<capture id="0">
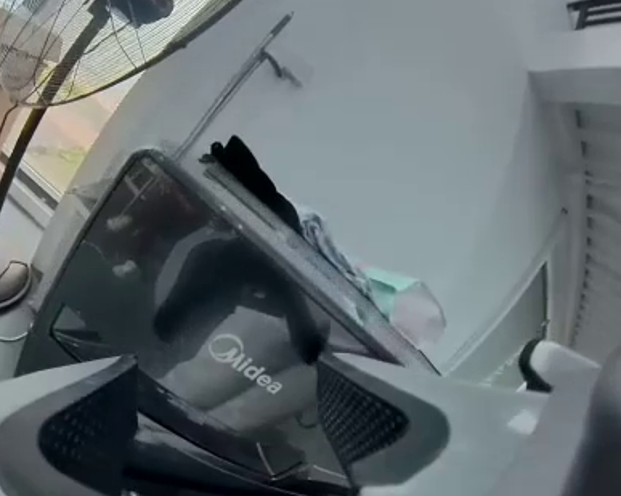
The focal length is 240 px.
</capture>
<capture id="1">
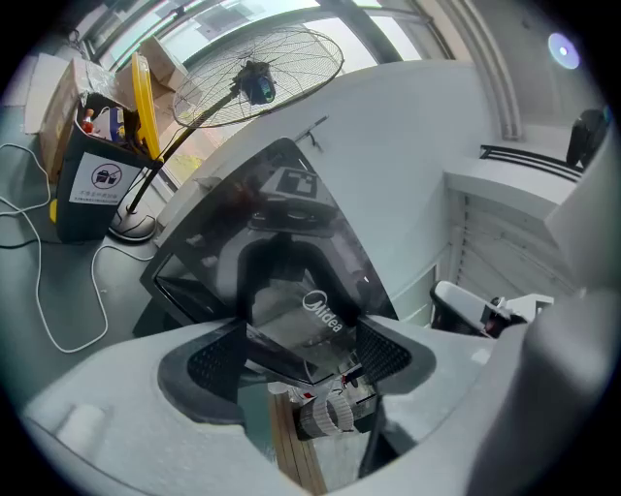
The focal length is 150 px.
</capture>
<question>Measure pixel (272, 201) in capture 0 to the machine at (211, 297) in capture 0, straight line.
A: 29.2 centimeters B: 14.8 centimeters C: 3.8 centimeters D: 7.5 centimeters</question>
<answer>A</answer>
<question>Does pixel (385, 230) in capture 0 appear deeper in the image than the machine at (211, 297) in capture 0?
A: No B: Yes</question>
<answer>B</answer>
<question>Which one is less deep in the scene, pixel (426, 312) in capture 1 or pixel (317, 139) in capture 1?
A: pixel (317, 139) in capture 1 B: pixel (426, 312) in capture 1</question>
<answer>A</answer>
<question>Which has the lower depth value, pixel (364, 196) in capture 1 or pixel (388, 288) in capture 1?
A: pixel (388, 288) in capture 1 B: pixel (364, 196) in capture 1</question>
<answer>B</answer>
